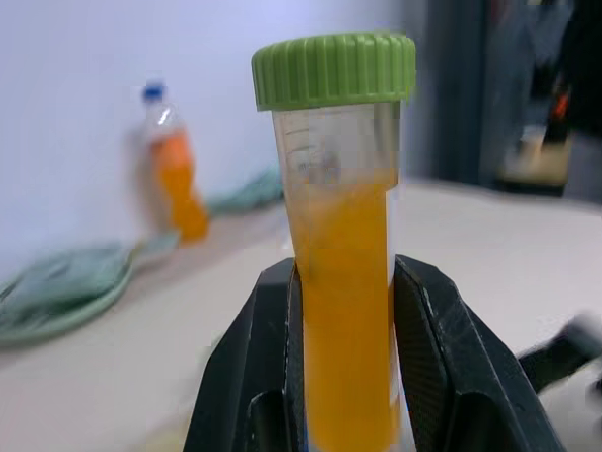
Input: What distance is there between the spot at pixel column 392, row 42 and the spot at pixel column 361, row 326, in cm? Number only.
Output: 5.7
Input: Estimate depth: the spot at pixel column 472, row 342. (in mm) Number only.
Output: 63
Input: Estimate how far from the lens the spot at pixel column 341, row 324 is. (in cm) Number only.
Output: 8.8
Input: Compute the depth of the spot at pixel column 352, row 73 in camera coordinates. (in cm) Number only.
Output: 7.0
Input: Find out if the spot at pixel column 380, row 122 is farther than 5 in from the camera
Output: no
